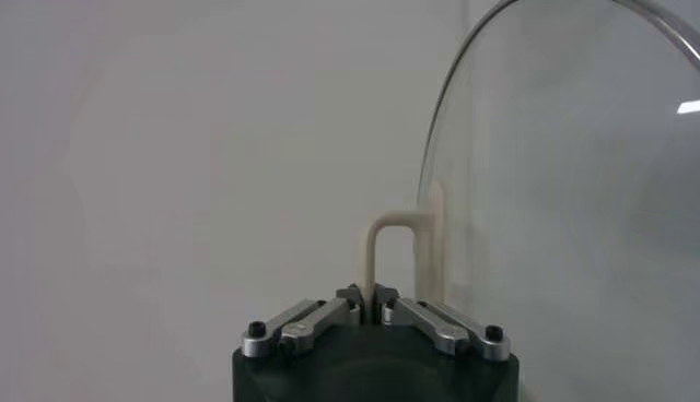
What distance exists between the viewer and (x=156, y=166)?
465 millimetres

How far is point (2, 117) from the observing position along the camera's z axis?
476 mm

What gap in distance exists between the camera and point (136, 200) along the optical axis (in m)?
0.47

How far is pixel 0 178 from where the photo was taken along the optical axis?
47.4cm

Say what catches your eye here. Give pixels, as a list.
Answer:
- glass [569, 209]

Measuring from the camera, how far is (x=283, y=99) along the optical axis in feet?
1.49

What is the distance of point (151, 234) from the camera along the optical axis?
46.4cm

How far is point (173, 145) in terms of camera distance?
0.46 metres
